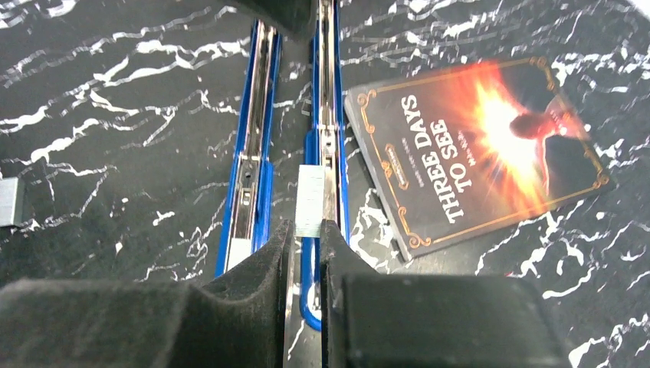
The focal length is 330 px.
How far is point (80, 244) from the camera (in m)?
0.230
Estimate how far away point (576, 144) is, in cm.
29.8
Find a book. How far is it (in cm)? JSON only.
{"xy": [472, 136], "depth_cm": 28.6}
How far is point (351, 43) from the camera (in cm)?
32.2
